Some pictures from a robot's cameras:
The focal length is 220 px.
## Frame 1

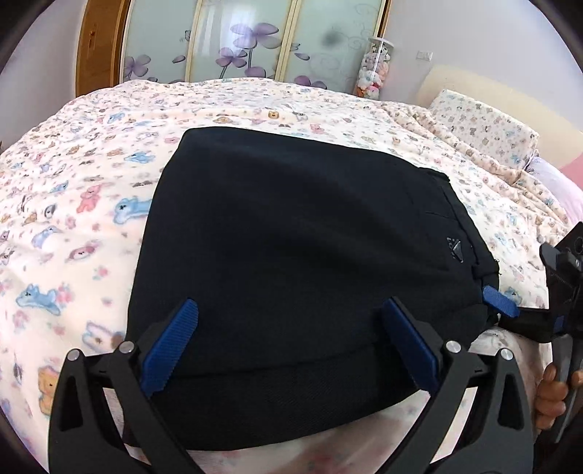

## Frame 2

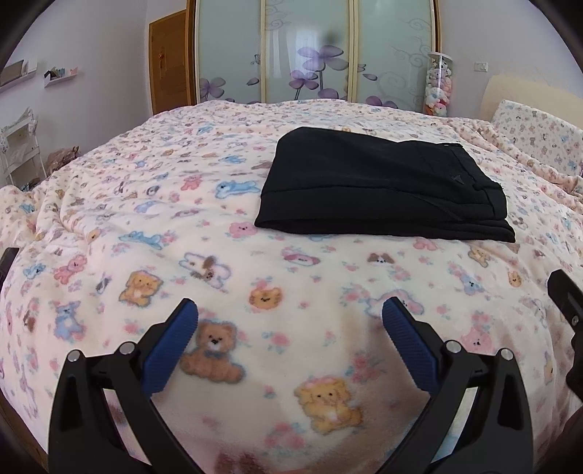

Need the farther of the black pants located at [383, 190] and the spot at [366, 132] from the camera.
the spot at [366, 132]
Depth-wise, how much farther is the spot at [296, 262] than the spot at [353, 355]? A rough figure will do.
about 68 mm
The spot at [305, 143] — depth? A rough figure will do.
about 252 mm
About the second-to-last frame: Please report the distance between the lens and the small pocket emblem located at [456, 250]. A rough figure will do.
about 151 mm
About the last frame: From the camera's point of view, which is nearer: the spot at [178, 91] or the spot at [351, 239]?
the spot at [351, 239]
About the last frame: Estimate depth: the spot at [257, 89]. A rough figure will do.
about 1823 mm
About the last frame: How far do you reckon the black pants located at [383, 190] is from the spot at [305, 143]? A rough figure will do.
about 113 mm
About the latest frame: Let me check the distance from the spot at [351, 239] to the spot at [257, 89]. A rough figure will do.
about 2222 mm
